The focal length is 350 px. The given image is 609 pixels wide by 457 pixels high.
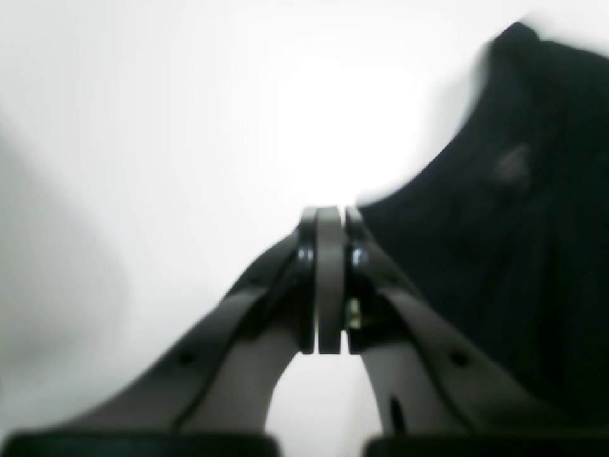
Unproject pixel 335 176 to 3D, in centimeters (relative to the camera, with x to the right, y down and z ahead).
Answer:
(2.4, -3.8, 25.6)

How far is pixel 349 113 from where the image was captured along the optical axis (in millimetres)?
257

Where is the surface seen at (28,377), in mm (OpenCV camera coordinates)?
(-282, 153, 366)

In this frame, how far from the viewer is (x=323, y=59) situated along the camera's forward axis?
0.266 metres

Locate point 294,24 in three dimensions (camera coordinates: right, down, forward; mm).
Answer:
(-8, -163, 278)

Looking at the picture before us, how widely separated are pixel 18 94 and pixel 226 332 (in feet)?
1.515

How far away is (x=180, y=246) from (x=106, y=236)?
0.087 m

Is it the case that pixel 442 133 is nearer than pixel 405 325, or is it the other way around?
pixel 405 325

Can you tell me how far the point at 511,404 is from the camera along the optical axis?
51mm

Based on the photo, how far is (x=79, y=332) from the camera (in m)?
0.342

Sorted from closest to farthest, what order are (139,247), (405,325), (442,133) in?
(405,325) → (442,133) → (139,247)

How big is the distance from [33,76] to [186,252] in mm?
282

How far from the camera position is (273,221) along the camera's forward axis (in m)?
0.271

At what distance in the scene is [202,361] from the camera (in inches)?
2.50

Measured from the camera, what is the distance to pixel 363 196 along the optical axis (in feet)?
0.811

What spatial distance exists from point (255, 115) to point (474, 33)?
0.172 metres

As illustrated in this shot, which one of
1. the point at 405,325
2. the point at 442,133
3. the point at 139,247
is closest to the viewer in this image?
the point at 405,325

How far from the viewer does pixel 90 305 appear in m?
0.338

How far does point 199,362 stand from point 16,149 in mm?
445

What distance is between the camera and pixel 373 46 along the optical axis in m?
0.254

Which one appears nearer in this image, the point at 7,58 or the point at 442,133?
the point at 442,133

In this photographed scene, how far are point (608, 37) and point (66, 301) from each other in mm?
504
